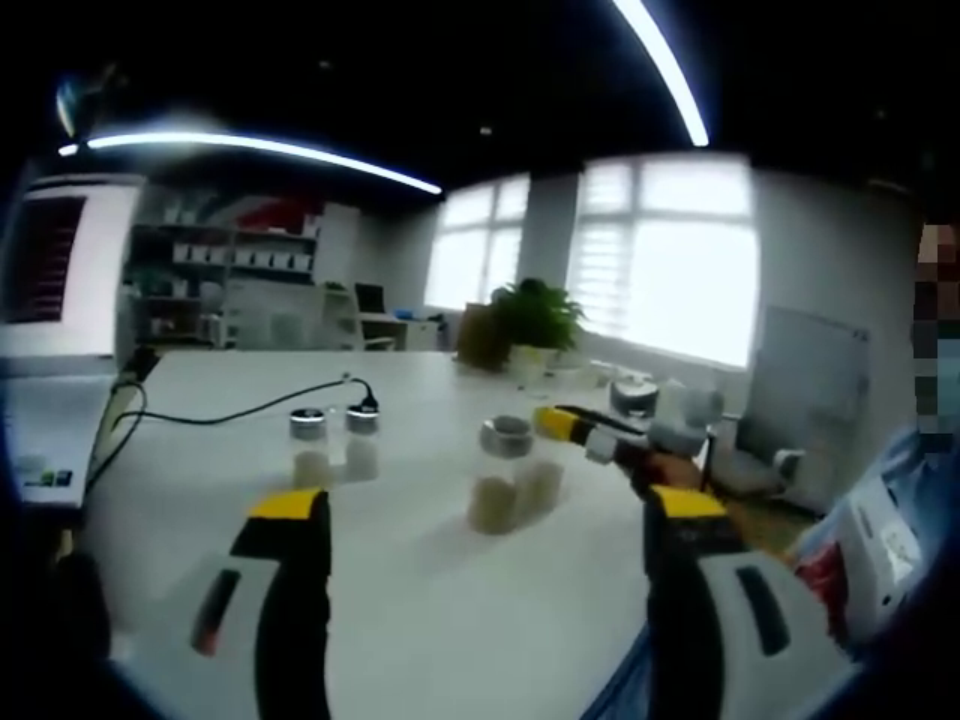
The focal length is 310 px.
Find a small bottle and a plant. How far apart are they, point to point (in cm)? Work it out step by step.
Small bottle: pixel (308, 420), depth ≈ 30.1 cm
Plant: pixel (534, 314), depth ≈ 107.4 cm
Difference in the image plane ≈ 42.1 cm
Depth difference = 107.4 − 30.1 = 77.3 cm
Distance = √(difference in the image plane² + depth difference²) = √(42.1² + 77.3²) = 88.0 cm
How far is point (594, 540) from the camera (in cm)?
30.0
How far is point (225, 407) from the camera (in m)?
0.433
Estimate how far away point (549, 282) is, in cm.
299.5
